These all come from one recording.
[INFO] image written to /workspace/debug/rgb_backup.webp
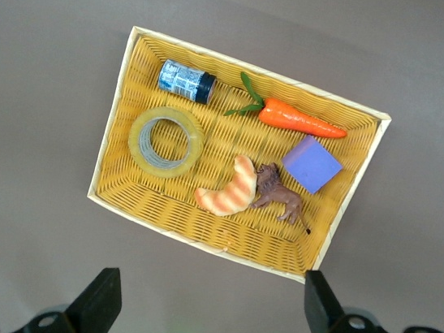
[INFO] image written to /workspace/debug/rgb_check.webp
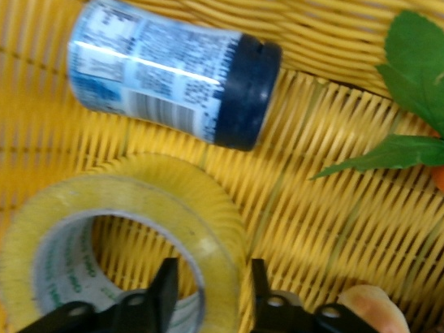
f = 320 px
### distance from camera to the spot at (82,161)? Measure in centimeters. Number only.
18.5

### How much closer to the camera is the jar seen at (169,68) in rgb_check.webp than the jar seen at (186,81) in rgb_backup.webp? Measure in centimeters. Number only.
34.5

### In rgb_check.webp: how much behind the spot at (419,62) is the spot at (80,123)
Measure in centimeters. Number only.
6.6

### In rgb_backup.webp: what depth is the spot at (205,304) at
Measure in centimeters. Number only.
60.2

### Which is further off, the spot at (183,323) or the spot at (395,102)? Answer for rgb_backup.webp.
spot at (183,323)

